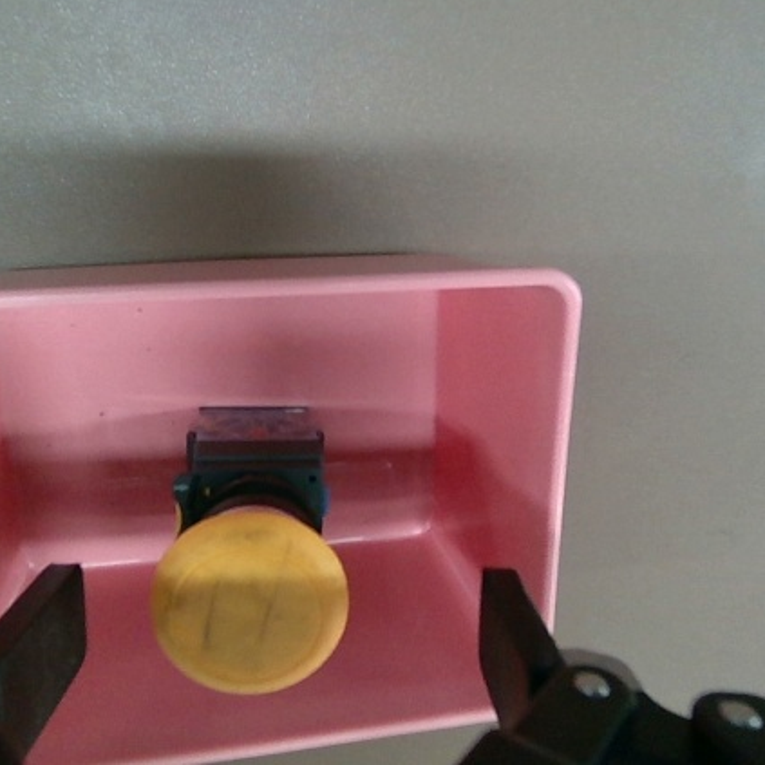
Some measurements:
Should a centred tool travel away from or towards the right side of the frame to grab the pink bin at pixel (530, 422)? towards
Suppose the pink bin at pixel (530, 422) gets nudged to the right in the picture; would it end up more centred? no
